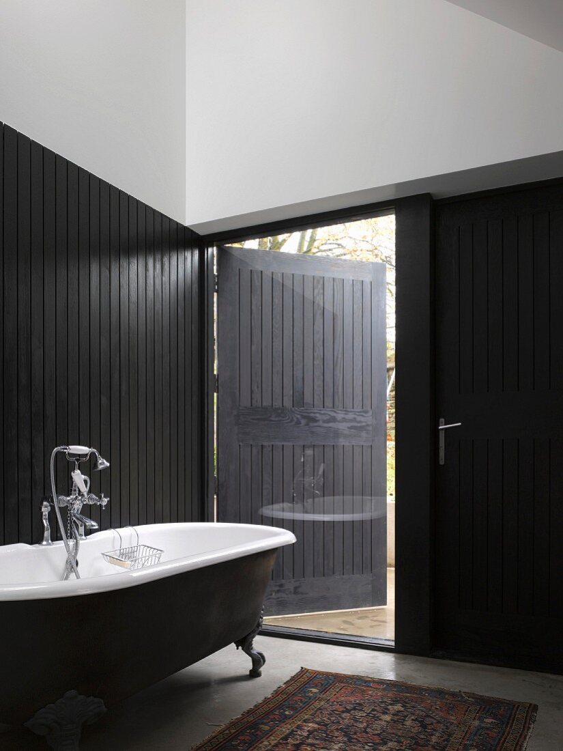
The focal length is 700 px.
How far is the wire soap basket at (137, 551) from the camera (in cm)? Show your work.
Endpoints: (103, 553), (163, 553)
True size: about 25.8 cm
Size in the image = 163 - 103 = 60 px
Depth = focal length * true size / size in the image = 700 * 25.8 / 60 = 301.0 cm
